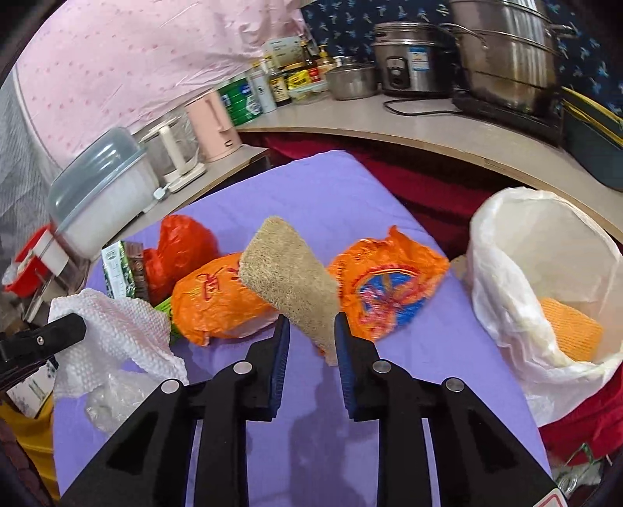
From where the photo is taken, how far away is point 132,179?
0.536 m

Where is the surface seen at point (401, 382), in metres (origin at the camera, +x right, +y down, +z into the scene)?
(0.030, 0.040, 0.070)

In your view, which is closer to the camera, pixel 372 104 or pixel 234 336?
pixel 234 336

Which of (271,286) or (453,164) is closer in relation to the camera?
(271,286)

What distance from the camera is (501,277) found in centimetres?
15.2

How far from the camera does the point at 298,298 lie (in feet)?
0.398

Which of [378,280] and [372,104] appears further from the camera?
[372,104]

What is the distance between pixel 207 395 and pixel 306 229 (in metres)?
0.255

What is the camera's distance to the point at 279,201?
1.199 ft

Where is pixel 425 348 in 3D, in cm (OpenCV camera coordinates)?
(9.0, 6.9, 17.1)

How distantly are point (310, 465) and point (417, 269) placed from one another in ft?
0.611

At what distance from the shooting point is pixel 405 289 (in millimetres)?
199

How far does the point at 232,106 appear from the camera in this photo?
74.5cm

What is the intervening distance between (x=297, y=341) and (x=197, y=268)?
13.7cm

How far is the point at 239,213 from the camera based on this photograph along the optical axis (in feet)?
1.221

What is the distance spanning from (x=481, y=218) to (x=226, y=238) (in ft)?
1.067

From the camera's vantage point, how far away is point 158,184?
0.641 metres
